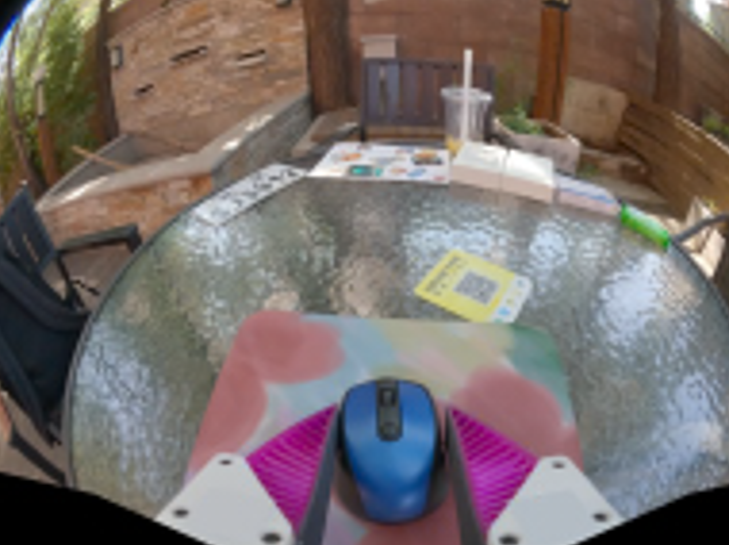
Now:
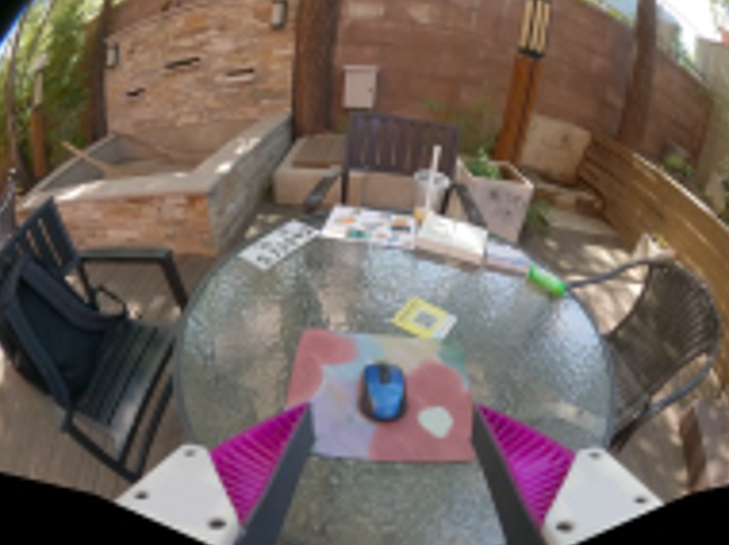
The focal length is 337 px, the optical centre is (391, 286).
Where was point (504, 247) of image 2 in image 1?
[579, 182]
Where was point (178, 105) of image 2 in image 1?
[189, 96]
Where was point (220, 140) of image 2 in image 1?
[233, 123]
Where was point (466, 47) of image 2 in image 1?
[487, 11]
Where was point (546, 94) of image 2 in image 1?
[577, 55]
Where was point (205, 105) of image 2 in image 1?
[217, 93]
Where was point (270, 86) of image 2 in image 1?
[283, 65]
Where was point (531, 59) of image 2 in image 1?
[558, 10]
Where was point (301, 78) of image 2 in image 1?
[315, 53]
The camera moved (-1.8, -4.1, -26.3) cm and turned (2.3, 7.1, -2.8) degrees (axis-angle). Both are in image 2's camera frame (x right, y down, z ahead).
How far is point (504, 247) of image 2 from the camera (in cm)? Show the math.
Match in image 1: (579, 182)
Lens distortion: too large to triangulate
Depth by eye ≈ 75.6 cm
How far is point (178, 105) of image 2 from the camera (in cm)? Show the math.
Match in image 1: (189, 96)
Lens distortion: too large to triangulate
Depth by eye ≈ 263.6 cm
